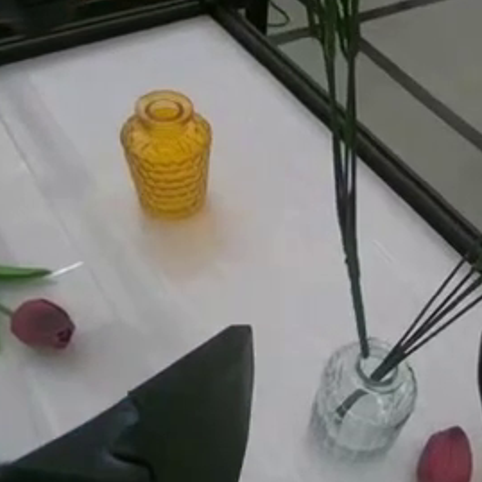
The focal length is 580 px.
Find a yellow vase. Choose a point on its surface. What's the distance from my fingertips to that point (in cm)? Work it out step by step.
Where the fingertips would meet: at (373, 346), depth ≈ 10.9 cm
Yellow vase: at (165, 153), depth ≈ 45.9 cm
Forward = object depth - fingertip depth = 45.9 - 10.9 = 35.0 cm
Right of the fingertips ≈ -13.0 cm
Down from the fingertips ≈ -9.4 cm
Total distance = sqrt(forward^2 + right^2 + down^2) = sqrt(35.0^2 + (-13.0)^2 + (-9.4)^2) = 38.5 cm
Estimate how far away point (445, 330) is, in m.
0.473
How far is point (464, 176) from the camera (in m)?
1.854
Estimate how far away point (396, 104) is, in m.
2.062
